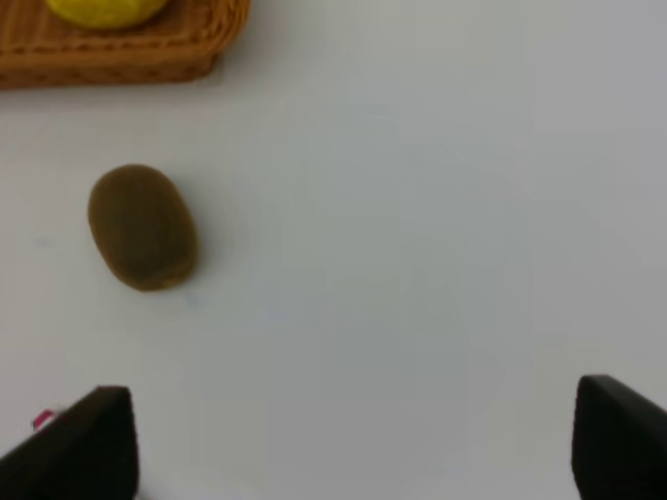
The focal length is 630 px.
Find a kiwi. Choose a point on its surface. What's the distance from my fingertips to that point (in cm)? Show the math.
Where the fingertips would meet: at (355, 415), depth: about 12.0 cm
Kiwi: at (142, 225), depth: about 34.4 cm
Ahead = object depth - fingertip depth = 34.4 - 12.0 = 22.4 cm
Right of the fingertips: about -10.8 cm
Down from the fingertips: about -4.6 cm
Straight-line distance = sqrt(ahead^2 + right^2 + down^2) = sqrt(22.4^2 + (-10.8)^2 + (-4.6)^2) = 25.3 cm
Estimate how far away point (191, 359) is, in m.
0.355
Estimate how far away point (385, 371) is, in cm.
35.3
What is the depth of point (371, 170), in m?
0.408
